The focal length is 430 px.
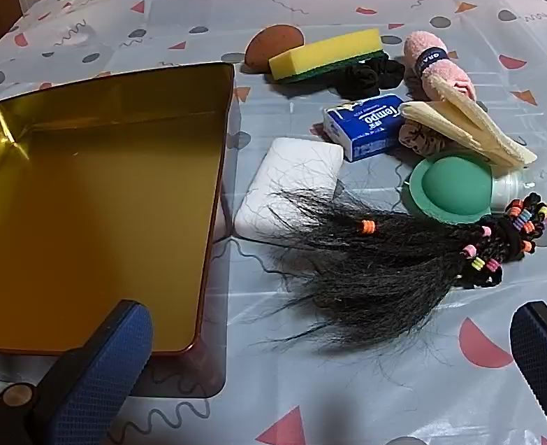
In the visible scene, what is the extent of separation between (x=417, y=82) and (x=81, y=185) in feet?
1.168

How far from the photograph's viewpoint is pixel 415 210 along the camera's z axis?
30.4 centimetres

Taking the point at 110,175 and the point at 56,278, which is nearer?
the point at 56,278

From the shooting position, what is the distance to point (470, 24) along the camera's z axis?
1.649 feet

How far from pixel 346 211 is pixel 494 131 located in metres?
0.130

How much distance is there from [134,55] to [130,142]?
0.210 metres

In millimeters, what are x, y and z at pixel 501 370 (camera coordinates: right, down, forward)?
(126, 88, 211)

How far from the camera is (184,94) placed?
387 millimetres

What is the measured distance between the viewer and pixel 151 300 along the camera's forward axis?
26.7 centimetres

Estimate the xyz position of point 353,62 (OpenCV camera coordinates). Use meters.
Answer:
(0.077, -0.156, 0.396)

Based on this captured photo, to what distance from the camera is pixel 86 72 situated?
0.507 metres

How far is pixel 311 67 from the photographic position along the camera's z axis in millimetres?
383

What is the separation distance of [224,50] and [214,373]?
16.52 inches

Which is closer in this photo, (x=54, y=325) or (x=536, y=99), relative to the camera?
(x=54, y=325)

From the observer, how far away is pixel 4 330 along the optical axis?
25.8cm

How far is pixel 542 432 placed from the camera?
0.181 metres

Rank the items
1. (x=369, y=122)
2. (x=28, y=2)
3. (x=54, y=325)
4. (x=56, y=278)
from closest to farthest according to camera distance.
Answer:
(x=54, y=325) → (x=56, y=278) → (x=369, y=122) → (x=28, y=2)

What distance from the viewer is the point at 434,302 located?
21.5cm

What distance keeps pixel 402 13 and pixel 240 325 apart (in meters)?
0.529

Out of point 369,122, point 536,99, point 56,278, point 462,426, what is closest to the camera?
point 462,426

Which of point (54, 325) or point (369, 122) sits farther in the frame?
point (369, 122)

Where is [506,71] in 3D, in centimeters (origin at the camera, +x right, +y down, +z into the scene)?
(27.3, -17.6, 43.3)

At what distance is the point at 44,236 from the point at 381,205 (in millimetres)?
268
